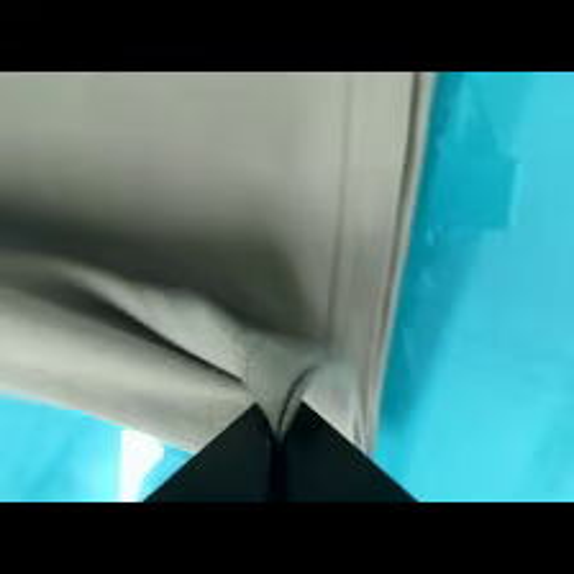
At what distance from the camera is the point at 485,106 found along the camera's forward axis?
0.198 m

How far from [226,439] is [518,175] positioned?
14.5cm

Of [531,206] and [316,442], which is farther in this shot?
[531,206]

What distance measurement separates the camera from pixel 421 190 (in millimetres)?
212

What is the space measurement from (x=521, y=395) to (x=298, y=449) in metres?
0.152

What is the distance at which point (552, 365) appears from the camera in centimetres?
23.3

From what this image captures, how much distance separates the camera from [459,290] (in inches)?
8.95

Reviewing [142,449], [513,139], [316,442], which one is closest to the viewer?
[316,442]

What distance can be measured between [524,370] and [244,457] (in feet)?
0.523

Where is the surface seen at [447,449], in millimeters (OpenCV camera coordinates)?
(88, 58, 262)

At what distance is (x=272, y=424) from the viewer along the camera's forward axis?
144mm

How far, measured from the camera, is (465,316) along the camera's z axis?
0.232 meters

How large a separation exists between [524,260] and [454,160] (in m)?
0.046

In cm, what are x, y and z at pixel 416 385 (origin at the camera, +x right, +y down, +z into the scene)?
(7.1, 2.9, 25.1)

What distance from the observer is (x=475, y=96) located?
0.197 metres

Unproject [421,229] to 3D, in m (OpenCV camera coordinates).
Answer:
(0.064, -0.033, 0.219)

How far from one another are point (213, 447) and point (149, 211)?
0.419ft

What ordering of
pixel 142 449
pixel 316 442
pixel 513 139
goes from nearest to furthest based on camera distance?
pixel 316 442, pixel 513 139, pixel 142 449

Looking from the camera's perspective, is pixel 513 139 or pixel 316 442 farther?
pixel 513 139

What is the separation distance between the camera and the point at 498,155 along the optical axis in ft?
0.669

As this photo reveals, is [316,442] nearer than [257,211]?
Yes

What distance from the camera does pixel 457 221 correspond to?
216mm
